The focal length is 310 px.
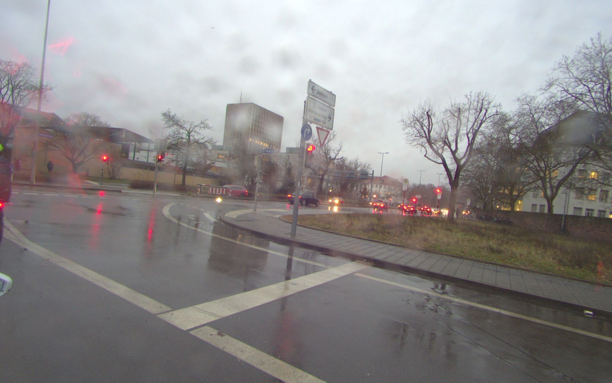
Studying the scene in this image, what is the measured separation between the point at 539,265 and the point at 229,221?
11.0 m

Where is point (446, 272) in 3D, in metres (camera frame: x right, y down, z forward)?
(3.52, 1.76, 7.95)

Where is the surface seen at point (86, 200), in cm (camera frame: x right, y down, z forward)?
(-999, 2, 1421)

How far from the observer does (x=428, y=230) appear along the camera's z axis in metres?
15.0

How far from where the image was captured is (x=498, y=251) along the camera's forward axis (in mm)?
11109

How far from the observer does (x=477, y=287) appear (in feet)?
23.9

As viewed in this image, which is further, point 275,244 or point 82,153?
point 82,153

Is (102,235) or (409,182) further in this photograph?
(409,182)

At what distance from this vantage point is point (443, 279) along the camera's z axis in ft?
25.2

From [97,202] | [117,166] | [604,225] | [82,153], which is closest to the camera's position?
[97,202]

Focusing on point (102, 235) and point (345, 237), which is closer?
point (102, 235)

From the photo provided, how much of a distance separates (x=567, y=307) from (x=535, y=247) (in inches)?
298

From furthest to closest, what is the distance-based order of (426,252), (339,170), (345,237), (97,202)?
1. (339,170)
2. (97,202)
3. (345,237)
4. (426,252)

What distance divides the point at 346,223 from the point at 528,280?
7.62 m

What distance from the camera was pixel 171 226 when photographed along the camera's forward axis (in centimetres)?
1039

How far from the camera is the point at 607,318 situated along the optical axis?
6.18m

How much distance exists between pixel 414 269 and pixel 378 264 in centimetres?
94

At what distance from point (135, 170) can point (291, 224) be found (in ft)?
171

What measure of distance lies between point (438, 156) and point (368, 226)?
1276cm

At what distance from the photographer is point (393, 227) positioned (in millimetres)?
14905

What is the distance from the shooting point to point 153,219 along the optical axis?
11595 mm

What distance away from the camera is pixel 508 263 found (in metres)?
9.59

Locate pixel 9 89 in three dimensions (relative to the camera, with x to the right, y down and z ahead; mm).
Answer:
(-9422, -3369, 9953)
